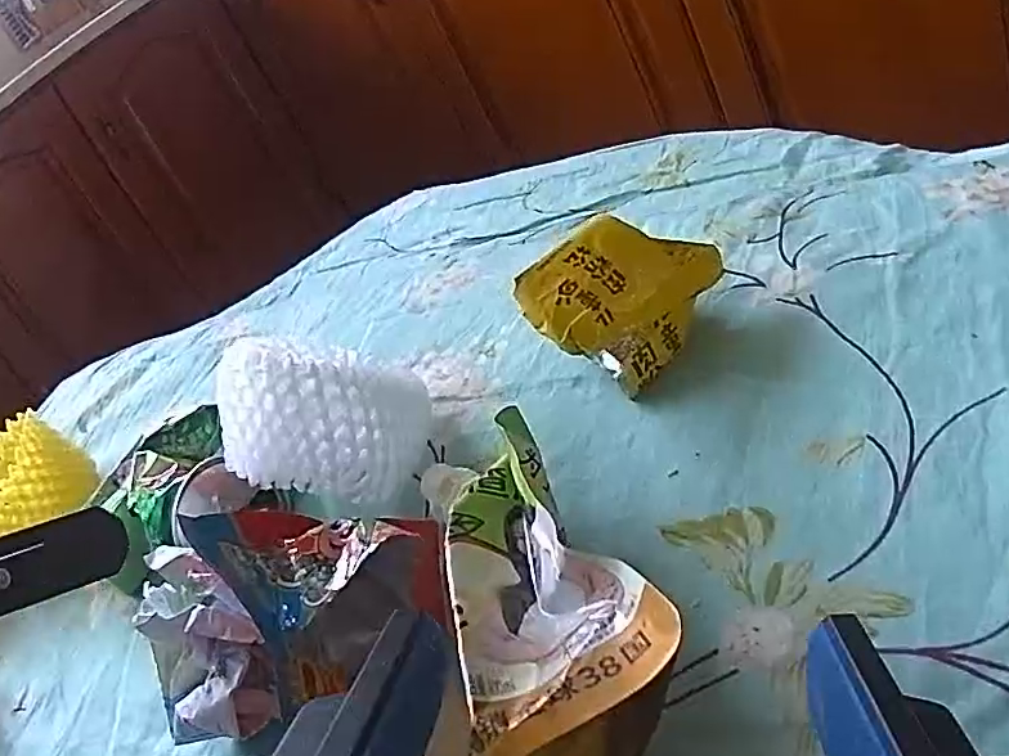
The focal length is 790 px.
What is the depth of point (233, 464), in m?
0.255
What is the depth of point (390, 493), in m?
0.271
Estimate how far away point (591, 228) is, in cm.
27.7
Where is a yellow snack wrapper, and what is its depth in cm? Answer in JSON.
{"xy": [617, 291], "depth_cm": 26.9}
